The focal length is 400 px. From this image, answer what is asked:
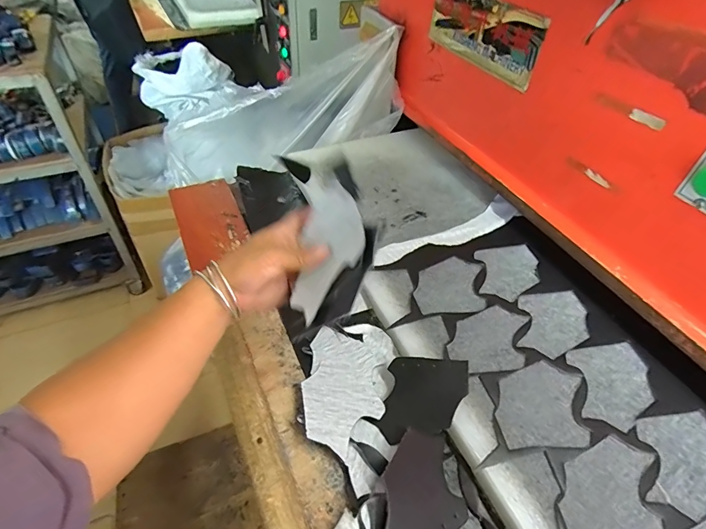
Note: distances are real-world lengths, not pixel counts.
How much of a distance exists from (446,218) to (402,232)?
0.093 m

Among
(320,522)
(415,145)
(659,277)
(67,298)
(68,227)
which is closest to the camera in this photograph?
(320,522)

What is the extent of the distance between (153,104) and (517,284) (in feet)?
5.141

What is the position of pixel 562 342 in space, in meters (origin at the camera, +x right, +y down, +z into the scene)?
(0.290, 0.108, 0.559)

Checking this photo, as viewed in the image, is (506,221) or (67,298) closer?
(506,221)

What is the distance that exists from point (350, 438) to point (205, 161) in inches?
31.26

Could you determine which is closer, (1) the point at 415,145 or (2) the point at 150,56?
(1) the point at 415,145

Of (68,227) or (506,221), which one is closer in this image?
(506,221)

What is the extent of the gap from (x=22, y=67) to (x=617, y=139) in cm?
142.5

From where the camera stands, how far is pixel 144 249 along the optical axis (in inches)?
62.23

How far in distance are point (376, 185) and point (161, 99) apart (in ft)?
3.989

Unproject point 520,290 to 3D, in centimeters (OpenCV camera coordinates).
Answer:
(25.8, 4.0, 62.0)

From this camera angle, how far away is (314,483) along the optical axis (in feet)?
1.451

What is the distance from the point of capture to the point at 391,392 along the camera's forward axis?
522 mm

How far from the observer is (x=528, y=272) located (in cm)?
64.4

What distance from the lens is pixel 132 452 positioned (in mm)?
341

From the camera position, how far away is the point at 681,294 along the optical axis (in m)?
0.501

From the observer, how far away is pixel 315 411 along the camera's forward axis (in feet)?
1.569

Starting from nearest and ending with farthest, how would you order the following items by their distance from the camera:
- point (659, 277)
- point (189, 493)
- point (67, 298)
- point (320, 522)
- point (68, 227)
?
point (320, 522)
point (659, 277)
point (189, 493)
point (68, 227)
point (67, 298)

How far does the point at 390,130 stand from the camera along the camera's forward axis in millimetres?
951

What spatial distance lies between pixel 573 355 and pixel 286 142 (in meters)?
0.798

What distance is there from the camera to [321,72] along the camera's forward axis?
33.34 inches

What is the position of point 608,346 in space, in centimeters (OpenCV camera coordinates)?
(35.3, 11.4, 55.7)
